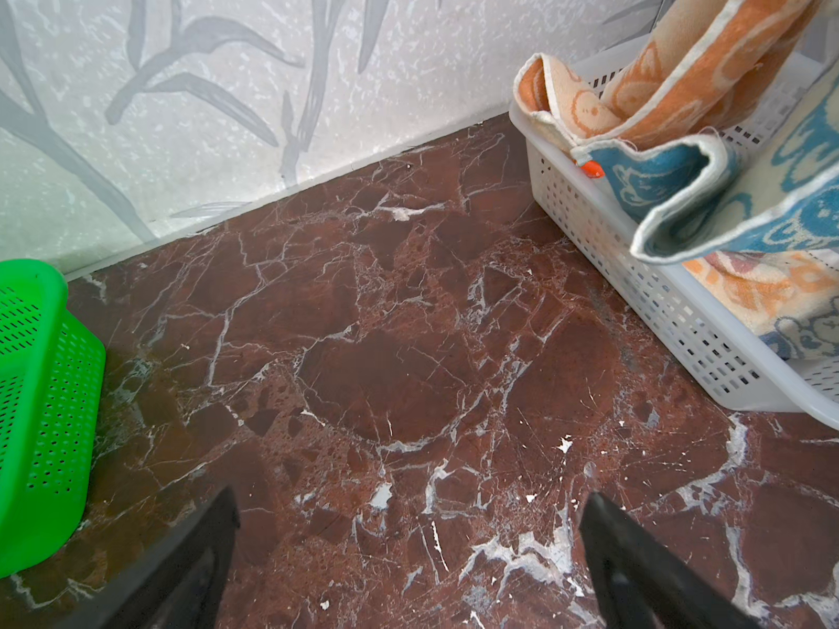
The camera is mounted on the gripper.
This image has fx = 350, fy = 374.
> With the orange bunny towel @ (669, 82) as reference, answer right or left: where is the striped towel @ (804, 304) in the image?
right
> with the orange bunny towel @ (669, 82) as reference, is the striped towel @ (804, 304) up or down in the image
down
